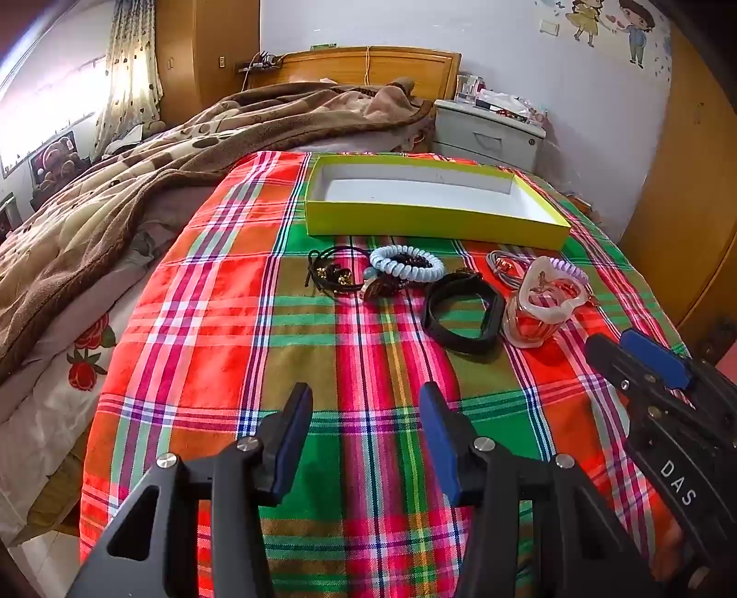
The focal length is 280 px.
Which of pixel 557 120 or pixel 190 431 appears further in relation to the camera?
pixel 557 120

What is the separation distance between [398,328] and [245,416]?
10.6cm

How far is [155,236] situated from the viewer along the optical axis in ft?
1.20

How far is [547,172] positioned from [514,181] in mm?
931

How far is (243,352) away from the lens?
0.524 ft

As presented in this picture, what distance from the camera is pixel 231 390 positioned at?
0.14m

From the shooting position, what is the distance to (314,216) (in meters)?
0.23

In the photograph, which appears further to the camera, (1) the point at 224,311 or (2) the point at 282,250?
(2) the point at 282,250

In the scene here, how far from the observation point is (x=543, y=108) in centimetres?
77.2

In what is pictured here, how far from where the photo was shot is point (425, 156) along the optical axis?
41.8cm

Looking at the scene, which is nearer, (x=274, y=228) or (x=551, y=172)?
(x=274, y=228)

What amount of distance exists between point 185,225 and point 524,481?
1.817ft

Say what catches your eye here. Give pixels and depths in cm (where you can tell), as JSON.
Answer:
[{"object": "black band", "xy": [463, 318]}, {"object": "yellow box", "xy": [433, 226], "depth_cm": 23.8}, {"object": "plaid cloth", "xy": [221, 322], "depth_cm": 17.3}, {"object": "pale blue spiral hair tie", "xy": [406, 269]}]

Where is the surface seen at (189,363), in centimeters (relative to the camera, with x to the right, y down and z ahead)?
(-10.9, 2.9, 15.0)

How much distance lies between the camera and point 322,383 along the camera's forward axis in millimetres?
151

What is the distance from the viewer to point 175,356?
0.497 feet

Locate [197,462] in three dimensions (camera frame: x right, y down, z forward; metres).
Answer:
(-0.052, 0.045, 0.068)

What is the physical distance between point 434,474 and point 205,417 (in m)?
0.12
